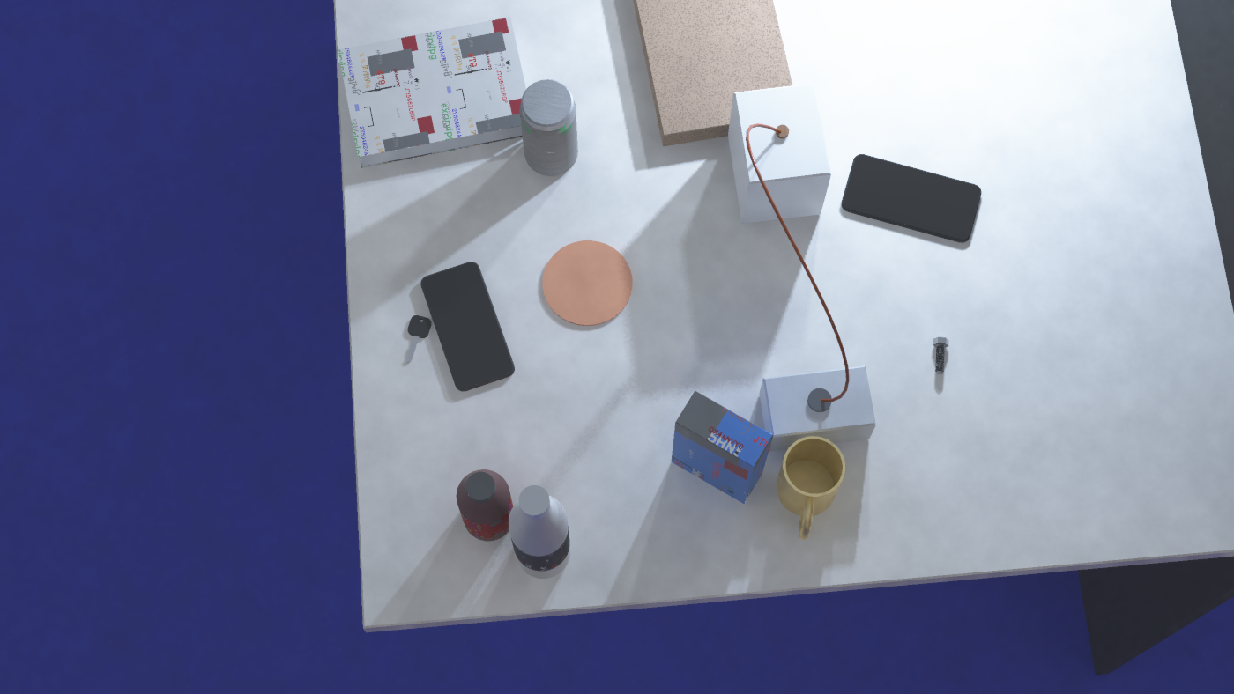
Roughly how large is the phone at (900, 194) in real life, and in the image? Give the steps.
True size: about 15.1 cm
Edges: (847, 180), (975, 215)
Size in the image = sqrt((975 - 847)^2 + (215 - 180)^2) = 133 px
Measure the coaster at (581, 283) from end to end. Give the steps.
True size: about 10.2 cm
Edges: (542, 283), (632, 283)
Size in the image = 632 - 542 = 90 px
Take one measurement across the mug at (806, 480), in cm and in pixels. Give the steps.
True size: about 8.8 cm
Edges: (792, 513), (826, 439)
Size in the image = sqrt((826 - 792)^2 + (513 - 439)^2) = 81 px
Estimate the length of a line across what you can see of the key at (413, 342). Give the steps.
True size: about 5.5 cm
Edges: (407, 362), (422, 316)
Size in the image = sqrt((422 - 407)^2 + (362 - 316)^2) = 48 px
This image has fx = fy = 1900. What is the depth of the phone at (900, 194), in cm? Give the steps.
Distance = focal length * true size / size in the image = 1900 * 15.1 / 133 = 215.7 cm
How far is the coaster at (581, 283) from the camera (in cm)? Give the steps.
Distance = focal length * true size / size in the image = 1900 * 10.2 / 90 = 215.3 cm
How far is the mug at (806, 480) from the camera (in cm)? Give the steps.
Distance = focal length * true size / size in the image = 1900 * 8.8 / 81 = 206.4 cm
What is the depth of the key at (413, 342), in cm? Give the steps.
Distance = focal length * true size / size in the image = 1900 * 5.5 / 48 = 217.7 cm
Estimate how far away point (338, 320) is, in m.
3.030
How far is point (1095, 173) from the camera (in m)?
2.190
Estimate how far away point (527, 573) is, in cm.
204.0
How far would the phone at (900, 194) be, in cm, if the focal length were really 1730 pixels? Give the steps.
Distance = focal length * true size / size in the image = 1730 * 15.1 / 133 = 196.4 cm
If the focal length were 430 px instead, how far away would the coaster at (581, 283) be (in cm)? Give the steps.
Distance = focal length * true size / size in the image = 430 * 10.2 / 90 = 48.7 cm
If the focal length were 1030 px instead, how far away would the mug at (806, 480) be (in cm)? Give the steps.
Distance = focal length * true size / size in the image = 1030 * 8.8 / 81 = 111.9 cm
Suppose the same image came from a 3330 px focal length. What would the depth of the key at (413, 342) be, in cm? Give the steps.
Distance = focal length * true size / size in the image = 3330 * 5.5 / 48 = 381.6 cm
